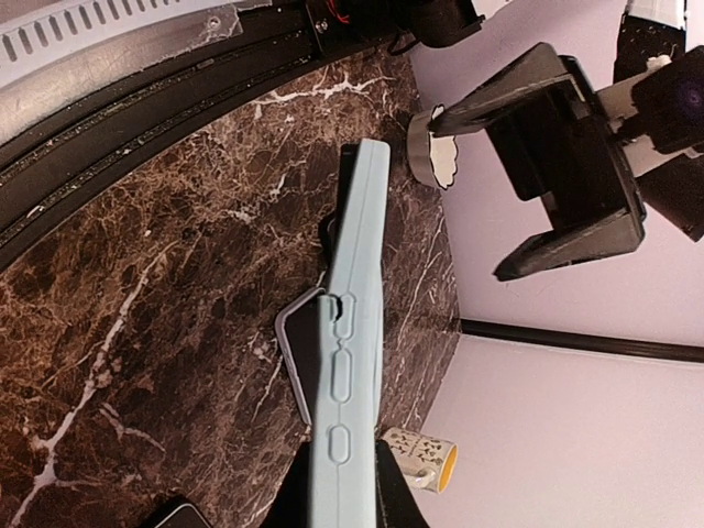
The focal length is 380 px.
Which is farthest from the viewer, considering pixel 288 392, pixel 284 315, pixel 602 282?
pixel 602 282

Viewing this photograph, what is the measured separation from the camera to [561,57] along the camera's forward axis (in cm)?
15.3

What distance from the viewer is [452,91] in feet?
2.019

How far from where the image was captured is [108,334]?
0.695ft

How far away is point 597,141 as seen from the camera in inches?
5.77

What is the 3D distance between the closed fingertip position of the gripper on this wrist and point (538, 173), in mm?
177

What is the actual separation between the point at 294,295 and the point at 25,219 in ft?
0.830

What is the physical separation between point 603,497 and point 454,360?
49.7cm

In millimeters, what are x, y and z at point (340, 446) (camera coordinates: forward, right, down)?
(61, 0, 32)

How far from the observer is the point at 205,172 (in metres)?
0.268

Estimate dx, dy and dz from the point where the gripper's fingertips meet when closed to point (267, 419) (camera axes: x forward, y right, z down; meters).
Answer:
(0.254, -0.074, 0.102)

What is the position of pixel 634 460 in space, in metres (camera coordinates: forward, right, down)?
(0.538, 0.600, 0.401)

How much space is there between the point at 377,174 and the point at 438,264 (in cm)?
62.2

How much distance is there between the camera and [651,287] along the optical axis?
62.6 cm

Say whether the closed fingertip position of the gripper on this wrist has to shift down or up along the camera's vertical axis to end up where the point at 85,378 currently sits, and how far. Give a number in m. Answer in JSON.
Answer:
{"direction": "down", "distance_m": 0.022}

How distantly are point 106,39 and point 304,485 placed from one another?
265 mm

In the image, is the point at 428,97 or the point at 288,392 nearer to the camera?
the point at 288,392

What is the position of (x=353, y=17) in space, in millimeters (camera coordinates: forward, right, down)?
(374, 14, -288)

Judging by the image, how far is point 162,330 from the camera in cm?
24.8

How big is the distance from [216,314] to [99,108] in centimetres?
17.8

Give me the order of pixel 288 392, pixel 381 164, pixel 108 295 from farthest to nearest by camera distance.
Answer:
pixel 288 392 → pixel 108 295 → pixel 381 164

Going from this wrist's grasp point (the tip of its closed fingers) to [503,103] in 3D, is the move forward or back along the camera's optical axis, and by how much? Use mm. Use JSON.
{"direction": "forward", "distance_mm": 49}

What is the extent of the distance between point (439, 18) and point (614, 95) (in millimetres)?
233

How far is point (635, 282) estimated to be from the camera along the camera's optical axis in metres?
0.642

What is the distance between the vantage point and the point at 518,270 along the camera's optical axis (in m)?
0.139

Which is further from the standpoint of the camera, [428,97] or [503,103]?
[428,97]

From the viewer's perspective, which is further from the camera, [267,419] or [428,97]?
[428,97]
